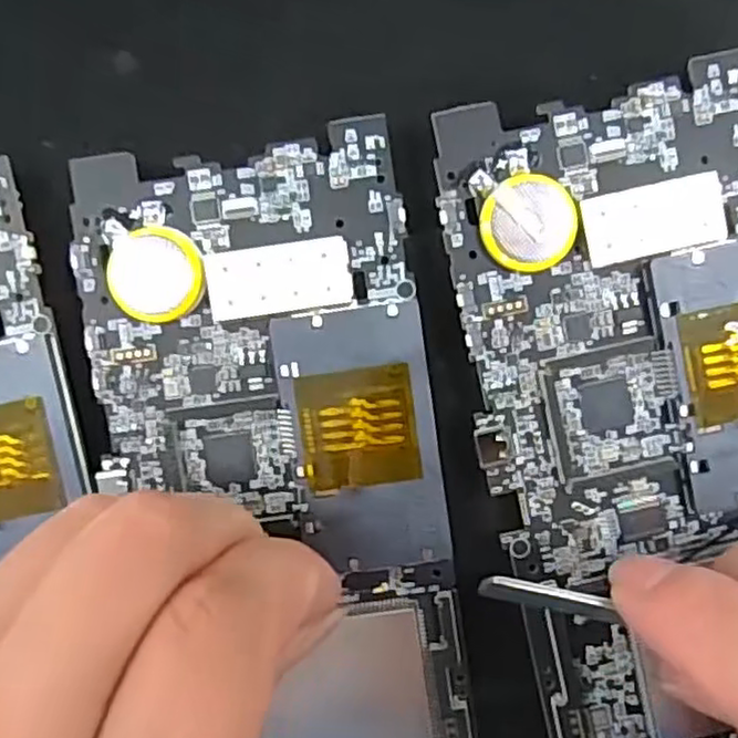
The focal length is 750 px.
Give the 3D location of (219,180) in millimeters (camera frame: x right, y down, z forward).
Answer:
(-32, -40, 165)

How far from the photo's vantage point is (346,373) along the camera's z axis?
162 mm

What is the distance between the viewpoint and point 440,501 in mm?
162

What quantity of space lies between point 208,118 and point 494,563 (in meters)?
0.12

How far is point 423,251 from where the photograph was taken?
0.540 ft

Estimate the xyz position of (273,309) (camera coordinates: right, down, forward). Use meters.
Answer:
(-0.020, -0.013, 0.162)

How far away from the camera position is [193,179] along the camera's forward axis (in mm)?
164

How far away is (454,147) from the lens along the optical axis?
0.523 feet

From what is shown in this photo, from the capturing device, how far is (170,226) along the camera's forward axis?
0.17 m

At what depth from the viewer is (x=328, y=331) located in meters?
0.16

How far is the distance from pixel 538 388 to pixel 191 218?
0.08 metres

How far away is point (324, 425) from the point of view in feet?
0.54

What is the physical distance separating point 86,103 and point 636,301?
13.0cm

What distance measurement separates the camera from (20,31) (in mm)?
172

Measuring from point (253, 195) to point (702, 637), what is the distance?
121mm

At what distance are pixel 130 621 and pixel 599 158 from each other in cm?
12.7

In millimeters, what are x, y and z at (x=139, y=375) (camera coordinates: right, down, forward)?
(-50, 2, 168)

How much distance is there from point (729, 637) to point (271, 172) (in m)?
0.12
